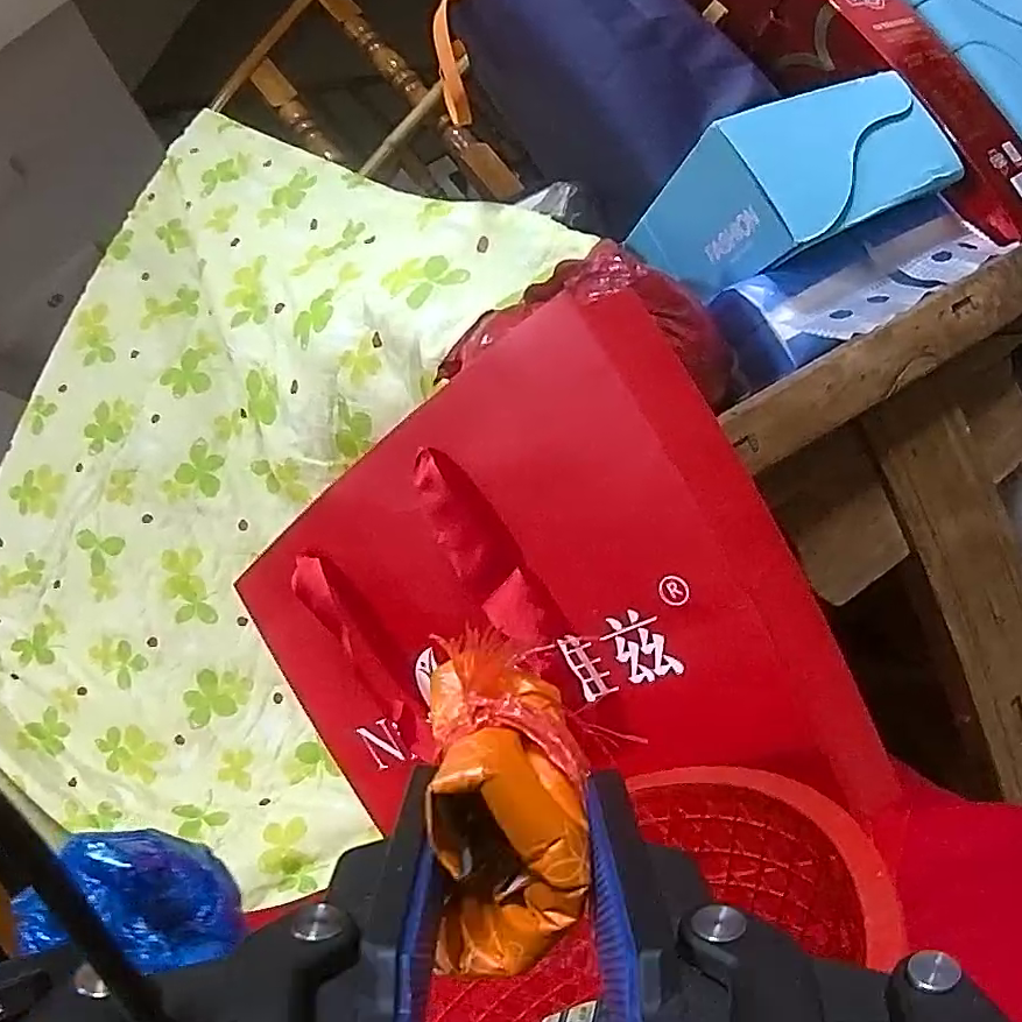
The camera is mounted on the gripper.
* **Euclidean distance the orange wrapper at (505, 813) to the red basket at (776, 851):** 18 cm.
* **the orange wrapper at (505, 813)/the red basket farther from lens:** The red basket.
